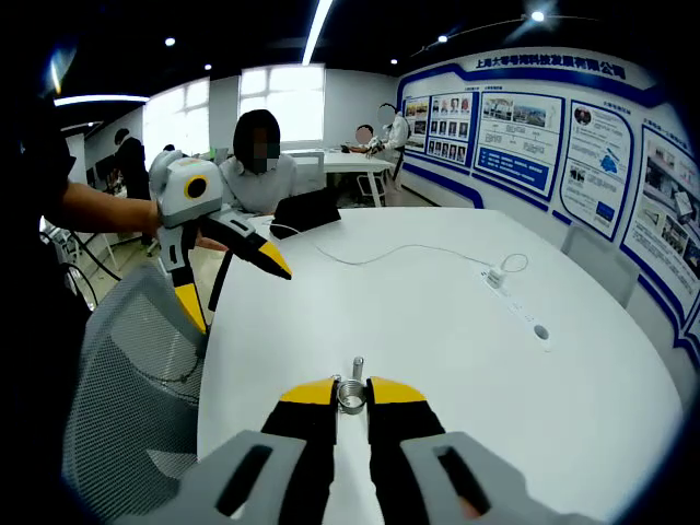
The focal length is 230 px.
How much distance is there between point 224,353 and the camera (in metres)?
0.295

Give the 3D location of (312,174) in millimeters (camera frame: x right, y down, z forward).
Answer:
(-280, -652, 1443)

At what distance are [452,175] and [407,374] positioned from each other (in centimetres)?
322.9

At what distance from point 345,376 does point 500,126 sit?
9.135 ft

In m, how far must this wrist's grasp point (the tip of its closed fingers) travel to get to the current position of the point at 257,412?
0.194

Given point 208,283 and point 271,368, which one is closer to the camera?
point 271,368

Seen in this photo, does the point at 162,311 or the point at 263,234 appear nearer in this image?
the point at 162,311

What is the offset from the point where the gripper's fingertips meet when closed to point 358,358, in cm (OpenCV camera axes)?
(0.1, 3.5, 11.9)

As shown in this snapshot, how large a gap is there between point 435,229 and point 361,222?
0.246m

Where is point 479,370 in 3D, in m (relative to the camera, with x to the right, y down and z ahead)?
(0.189, 0.149, 0.286)

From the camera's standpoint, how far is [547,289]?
0.460 metres

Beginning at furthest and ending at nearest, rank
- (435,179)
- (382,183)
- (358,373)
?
(435,179) → (382,183) → (358,373)

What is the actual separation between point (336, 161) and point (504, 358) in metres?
2.215

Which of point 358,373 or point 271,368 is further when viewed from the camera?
point 271,368

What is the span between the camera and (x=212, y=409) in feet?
0.710

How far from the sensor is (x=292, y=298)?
1.351ft

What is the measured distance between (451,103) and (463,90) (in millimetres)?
317

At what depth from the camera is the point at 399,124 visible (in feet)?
7.008

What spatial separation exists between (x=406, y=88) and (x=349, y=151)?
2.033 m

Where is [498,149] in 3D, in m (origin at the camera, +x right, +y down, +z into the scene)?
(1.591, -1.344, 1.917)

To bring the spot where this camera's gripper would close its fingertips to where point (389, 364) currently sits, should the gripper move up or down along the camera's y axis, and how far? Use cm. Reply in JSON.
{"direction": "down", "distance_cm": 6.9}

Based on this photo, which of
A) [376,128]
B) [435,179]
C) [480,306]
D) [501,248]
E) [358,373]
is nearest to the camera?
[358,373]

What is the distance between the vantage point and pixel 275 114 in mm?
3455

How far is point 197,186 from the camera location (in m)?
0.183

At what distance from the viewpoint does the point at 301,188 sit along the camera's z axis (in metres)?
1.085

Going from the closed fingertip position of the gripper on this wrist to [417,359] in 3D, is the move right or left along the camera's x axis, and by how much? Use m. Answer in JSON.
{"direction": "right", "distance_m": 0.088}

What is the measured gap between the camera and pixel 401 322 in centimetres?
37.3
